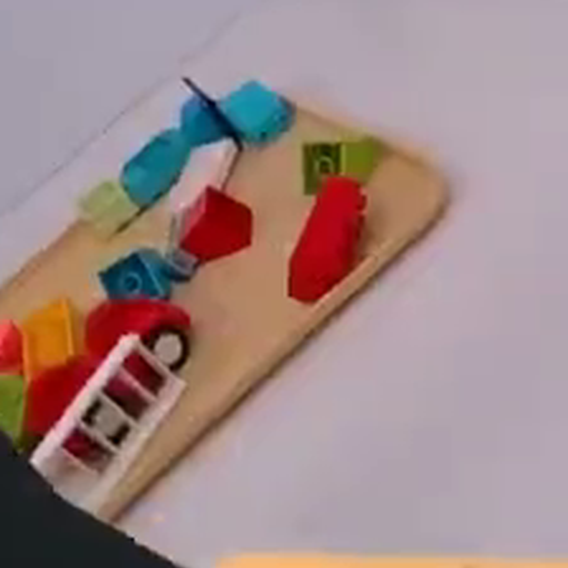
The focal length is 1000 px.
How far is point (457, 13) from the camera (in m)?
0.674
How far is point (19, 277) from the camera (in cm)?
68.7
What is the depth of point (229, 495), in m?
0.454
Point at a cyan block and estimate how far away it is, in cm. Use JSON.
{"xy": [138, 272], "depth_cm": 58.2}
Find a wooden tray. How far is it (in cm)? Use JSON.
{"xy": [252, 323], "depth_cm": 53.3}
